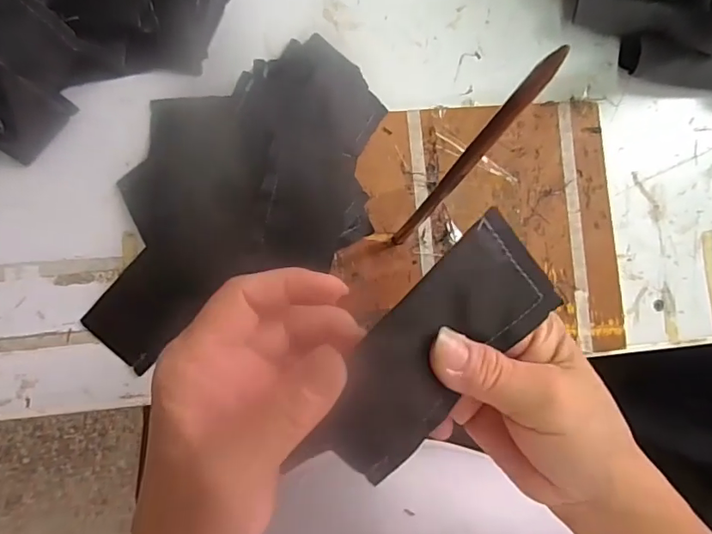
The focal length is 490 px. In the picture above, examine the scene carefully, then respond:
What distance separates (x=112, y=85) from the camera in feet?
1.079

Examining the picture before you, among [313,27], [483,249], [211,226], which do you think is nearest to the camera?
[483,249]

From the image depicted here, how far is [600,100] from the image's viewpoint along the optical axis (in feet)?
1.202

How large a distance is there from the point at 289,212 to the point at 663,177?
0.278m

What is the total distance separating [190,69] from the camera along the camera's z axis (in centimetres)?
33.8

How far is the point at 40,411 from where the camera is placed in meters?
0.311

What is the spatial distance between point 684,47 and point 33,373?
1.612ft

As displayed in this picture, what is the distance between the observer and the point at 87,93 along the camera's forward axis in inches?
12.80

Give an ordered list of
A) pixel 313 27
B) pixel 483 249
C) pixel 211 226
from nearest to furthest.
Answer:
pixel 483 249, pixel 211 226, pixel 313 27

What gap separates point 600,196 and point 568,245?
0.143 ft

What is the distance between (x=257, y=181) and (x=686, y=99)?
328 mm

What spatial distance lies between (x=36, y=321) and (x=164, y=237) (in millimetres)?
101

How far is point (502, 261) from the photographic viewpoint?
0.207 m

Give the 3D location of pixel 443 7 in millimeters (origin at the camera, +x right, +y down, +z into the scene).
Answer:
(65, -191, 361)

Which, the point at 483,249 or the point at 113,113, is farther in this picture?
the point at 113,113

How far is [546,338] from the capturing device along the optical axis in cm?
21.4

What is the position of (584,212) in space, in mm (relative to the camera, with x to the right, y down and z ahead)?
(161, -38, 346)

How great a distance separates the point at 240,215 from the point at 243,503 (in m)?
0.185

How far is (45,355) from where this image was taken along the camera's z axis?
1.048ft

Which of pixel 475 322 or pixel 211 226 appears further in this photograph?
pixel 211 226

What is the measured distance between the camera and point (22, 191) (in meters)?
0.325

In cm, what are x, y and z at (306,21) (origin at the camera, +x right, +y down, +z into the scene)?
(-3.5, -17.5, 35.0)
